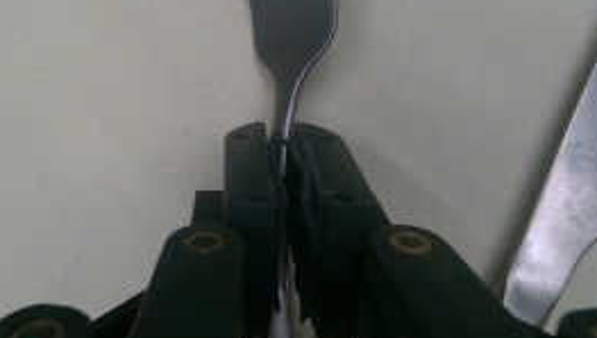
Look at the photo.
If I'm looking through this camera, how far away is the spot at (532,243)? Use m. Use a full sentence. The estimated depth of the spot at (532,243) from the camera is 0.114 metres.
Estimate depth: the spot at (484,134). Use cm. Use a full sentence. In this image, the depth of the spot at (484,134) is roughly 11.8 centimetres.
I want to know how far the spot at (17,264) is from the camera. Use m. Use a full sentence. The spot at (17,264) lies at roughly 0.113 metres from the camera.
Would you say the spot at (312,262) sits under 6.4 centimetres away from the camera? no
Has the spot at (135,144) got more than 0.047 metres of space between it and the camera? yes
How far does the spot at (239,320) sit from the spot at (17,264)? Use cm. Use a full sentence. The segment joining the spot at (17,264) and the spot at (239,320) has a length of 8.2 centimetres.
